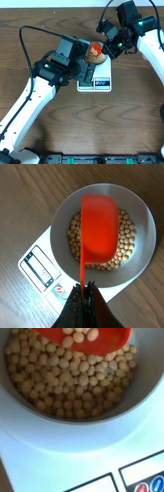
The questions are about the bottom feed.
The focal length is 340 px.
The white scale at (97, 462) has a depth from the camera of 260 mm.
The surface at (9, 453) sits 255 mm from the camera.
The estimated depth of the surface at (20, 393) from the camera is 238 mm.
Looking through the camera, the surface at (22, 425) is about 239 mm away.
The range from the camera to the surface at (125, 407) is 224 mm.
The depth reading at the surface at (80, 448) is 249 mm.
